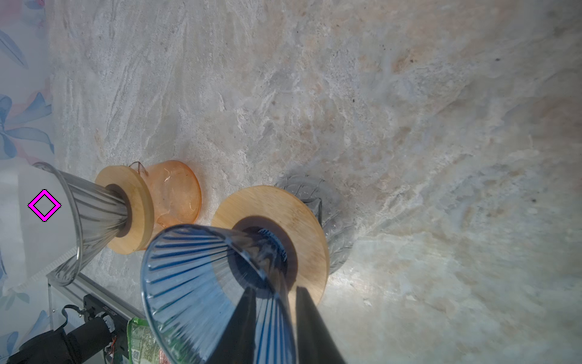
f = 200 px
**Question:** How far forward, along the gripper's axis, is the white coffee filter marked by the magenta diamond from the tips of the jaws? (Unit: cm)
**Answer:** 7.5 centimeters

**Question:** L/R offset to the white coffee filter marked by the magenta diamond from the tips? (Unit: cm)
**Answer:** 18.0 centimeters to the left

